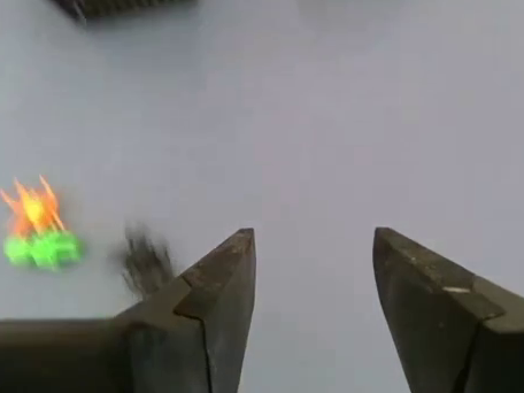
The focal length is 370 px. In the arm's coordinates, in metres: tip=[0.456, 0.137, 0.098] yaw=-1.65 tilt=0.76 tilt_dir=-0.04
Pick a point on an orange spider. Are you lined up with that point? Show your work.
Orange spider: pixel (36, 207)
Going straight down, the gripper lands at: (303, 291)
Error right in the image ~ -0.147 m
Error up in the image ~ 0.043 m
Image right, in the arm's axes = (cos(yaw), sin(yaw)) = (cos(-1.65), sin(-1.65)) = (-0.079, -0.997)
Image up, in the arm's axes = (-sin(yaw), cos(yaw)) = (0.997, -0.079)
Move = error right * image right + error up * image up = -0.147 * (-0.079, -0.997) + 0.043 * (0.997, -0.079) = (0.054, 0.143) m
New position = tip + move = (0.456, 0.137) + (0.054, 0.143) = (0.510, 0.280) m
Length of the move = sqrt(0.054**2 + 0.143**2) = 0.153 m
Lined up (within 0.02 m)? 0.153 >= 0.02, so no
